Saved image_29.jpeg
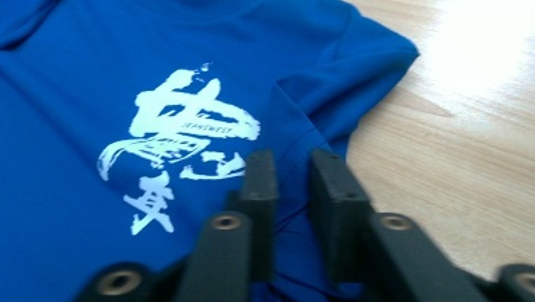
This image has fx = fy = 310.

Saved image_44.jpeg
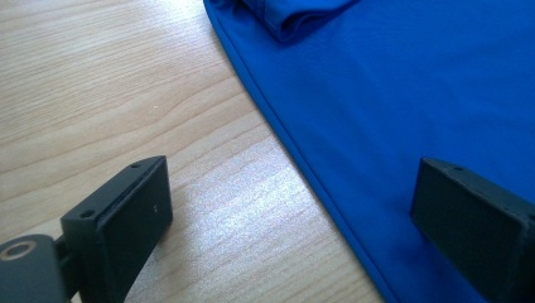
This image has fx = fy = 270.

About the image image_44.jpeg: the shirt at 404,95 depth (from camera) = 12.5 cm
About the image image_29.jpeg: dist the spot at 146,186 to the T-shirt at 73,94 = 7.7 cm
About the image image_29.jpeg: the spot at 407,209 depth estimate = 11.7 cm
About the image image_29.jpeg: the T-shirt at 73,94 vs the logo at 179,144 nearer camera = the logo
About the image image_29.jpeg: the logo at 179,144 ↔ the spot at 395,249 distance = 9.8 cm
